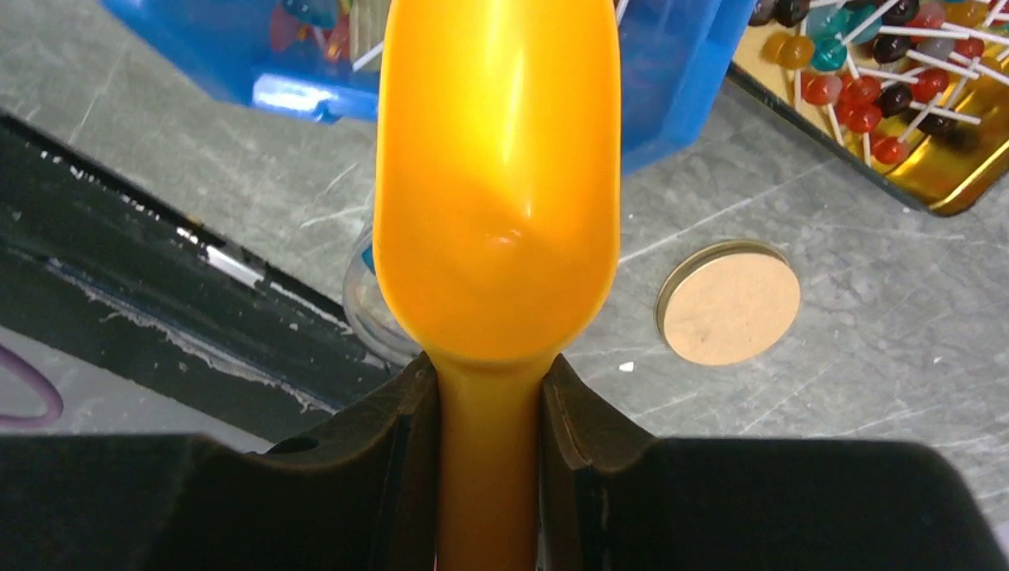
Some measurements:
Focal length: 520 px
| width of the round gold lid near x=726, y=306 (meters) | 0.081 |
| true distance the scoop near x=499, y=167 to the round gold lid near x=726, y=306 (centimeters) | 22.2 |
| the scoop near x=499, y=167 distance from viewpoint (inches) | 5.0 |
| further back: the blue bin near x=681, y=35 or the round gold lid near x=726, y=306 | round gold lid |
